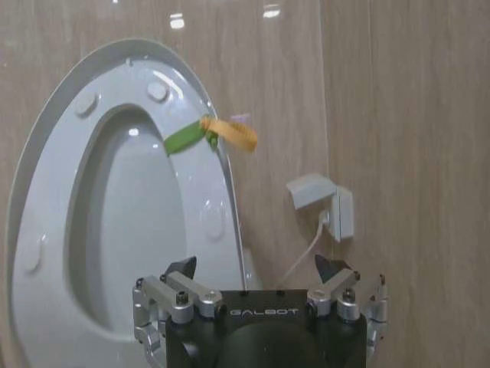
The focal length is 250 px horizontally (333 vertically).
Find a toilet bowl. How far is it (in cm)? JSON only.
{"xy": [106, 210], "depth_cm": 46.7}
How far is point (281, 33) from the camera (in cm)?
73.1
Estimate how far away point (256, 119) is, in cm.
75.2
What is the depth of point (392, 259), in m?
0.494
